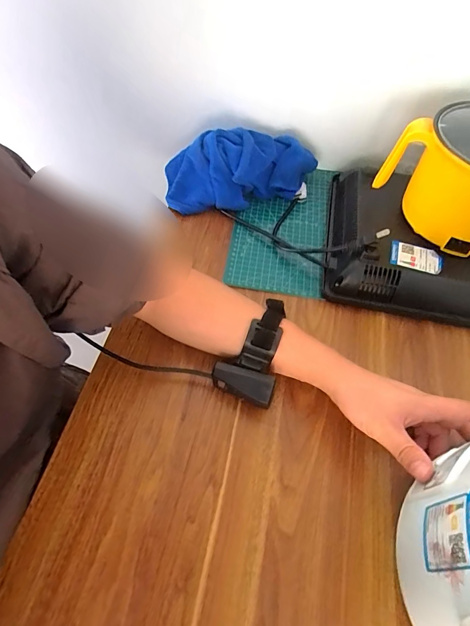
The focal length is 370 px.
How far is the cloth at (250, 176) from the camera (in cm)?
59.9
